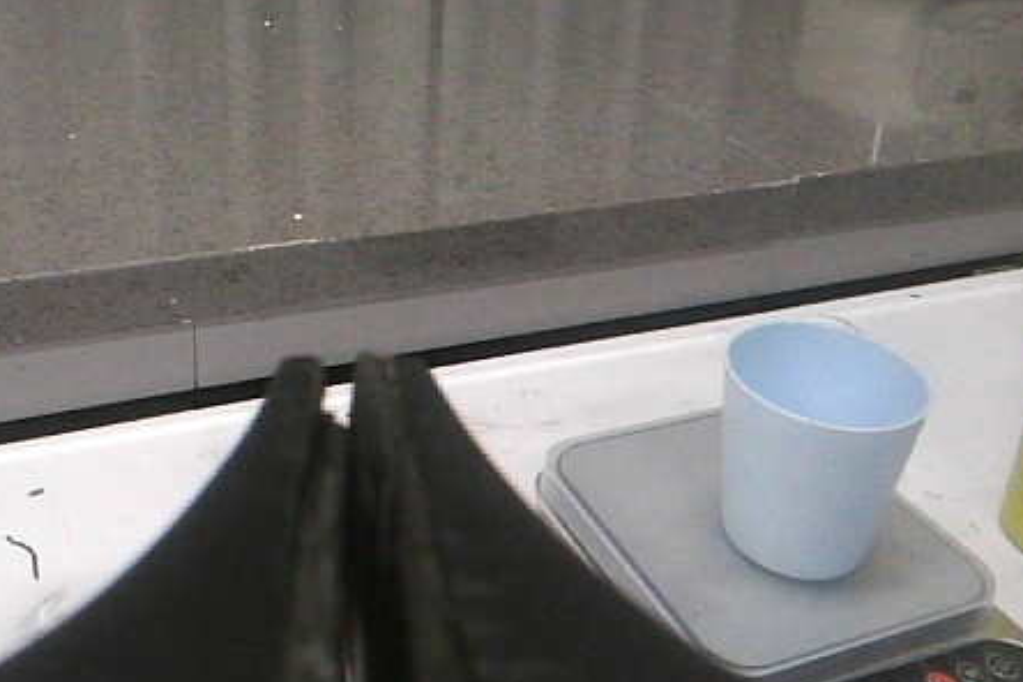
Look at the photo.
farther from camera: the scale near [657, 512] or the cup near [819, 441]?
scale
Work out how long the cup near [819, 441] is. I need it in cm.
10.3
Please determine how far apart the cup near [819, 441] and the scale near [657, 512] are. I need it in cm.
9.9
